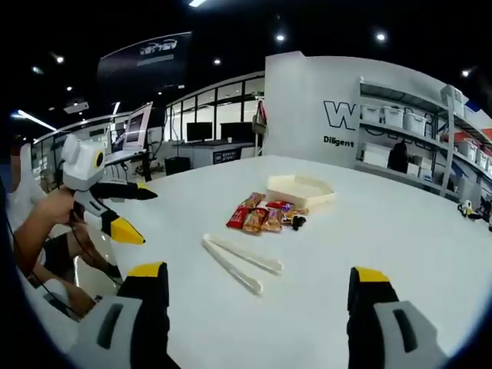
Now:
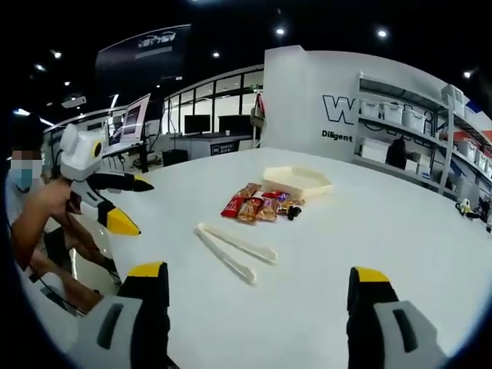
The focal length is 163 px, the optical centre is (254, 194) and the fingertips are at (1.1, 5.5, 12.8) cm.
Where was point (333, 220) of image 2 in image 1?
[336, 229]
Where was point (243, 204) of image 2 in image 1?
[248, 215]
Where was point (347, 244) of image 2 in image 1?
[350, 252]
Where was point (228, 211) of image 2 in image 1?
[233, 222]
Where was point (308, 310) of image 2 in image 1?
[312, 318]
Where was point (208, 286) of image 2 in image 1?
[215, 297]
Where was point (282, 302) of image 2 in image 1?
[288, 311]
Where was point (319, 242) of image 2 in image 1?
[323, 251]
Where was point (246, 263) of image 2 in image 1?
[253, 274]
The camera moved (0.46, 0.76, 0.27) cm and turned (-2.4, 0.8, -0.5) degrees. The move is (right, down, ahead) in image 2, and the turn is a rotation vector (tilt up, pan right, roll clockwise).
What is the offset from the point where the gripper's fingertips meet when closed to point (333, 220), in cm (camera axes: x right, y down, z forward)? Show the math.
In image 1: (336, 229)
Lens distortion: too large to triangulate
Estimated depth ≈ 30.8 cm
Right of the camera ≈ 16.3 cm
Down from the camera ≈ 5.4 cm
From the fingertips = (right, down, depth) - fingertips = (16.3, 5.4, 30.8) - (1.1, 5.5, 12.8) = (15.2, -0.1, 18.0) cm
Would closing now pinch that exact spot? no
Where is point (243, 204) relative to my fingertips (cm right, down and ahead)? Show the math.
In image 1: (248, 215)
Lens distortion: small
Without the rotation = (248, 215) rotated by (2.4, -0.8, 0.5) degrees = (246, 208)
Disparity in y = 208 - 204 = 4 px, too small to triangulate
Estimated depth ≈ 32.5 cm
Right of the camera ≈ -2.3 cm
Down from the camera ≈ 2.1 cm
From the fingertips = (right, down, depth) - fingertips = (-2.3, 2.1, 32.5) - (1.1, 5.5, 12.8) = (-3.4, -3.4, 19.7) cm
Would closing now pinch that exact spot? no
